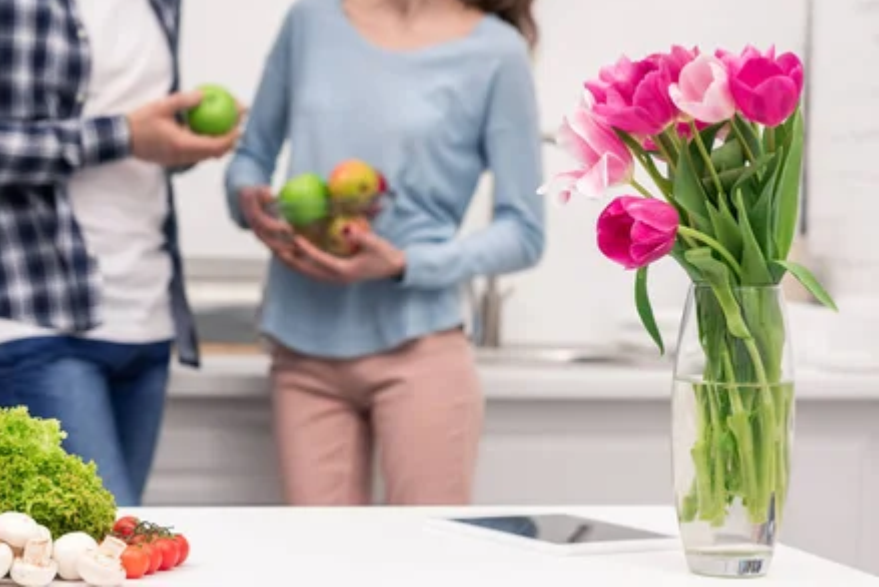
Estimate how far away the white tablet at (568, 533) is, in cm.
325.4
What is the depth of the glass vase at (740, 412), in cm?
312.6
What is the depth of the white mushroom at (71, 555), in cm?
297.5
